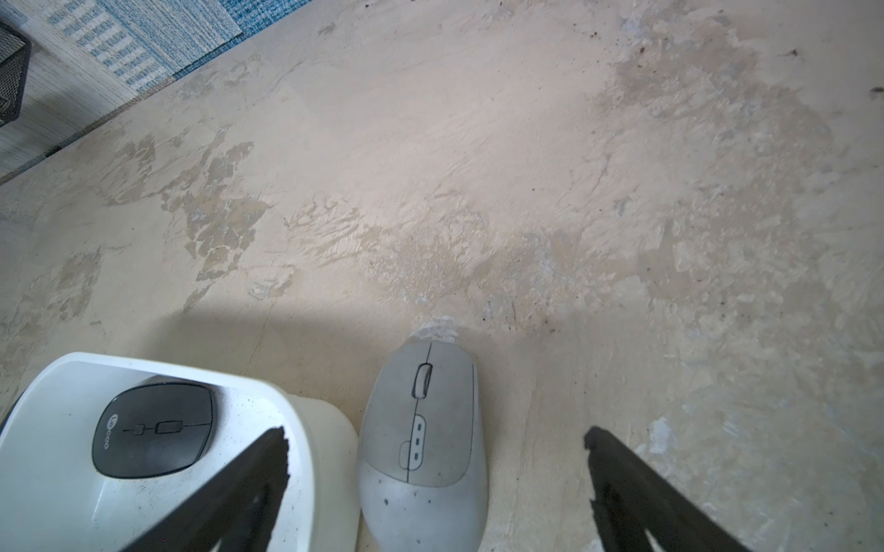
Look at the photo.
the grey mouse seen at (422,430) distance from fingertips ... 6.1 centimeters
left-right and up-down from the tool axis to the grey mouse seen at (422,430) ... 0.8 centimeters to the left, then 4.4 centimeters down
